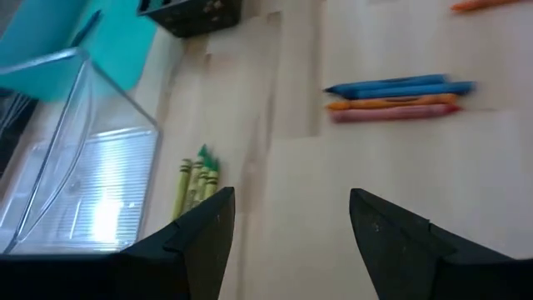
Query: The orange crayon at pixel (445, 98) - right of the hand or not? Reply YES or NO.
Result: YES
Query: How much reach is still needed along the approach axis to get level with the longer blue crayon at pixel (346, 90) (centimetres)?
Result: 13.1 centimetres
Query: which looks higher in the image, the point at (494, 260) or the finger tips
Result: the finger tips
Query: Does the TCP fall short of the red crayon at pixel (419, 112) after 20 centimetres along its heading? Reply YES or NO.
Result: NO
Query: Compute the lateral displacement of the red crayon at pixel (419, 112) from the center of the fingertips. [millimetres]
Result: 100 millimetres to the right
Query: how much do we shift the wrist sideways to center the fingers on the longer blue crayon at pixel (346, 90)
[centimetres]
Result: 5.4 centimetres to the right
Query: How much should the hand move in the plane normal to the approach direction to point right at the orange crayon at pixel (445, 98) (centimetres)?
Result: 11.7 centimetres to the right; 2.6 centimetres up
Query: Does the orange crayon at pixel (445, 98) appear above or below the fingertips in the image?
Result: above
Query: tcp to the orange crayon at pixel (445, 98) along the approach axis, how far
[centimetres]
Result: 10.0 centimetres
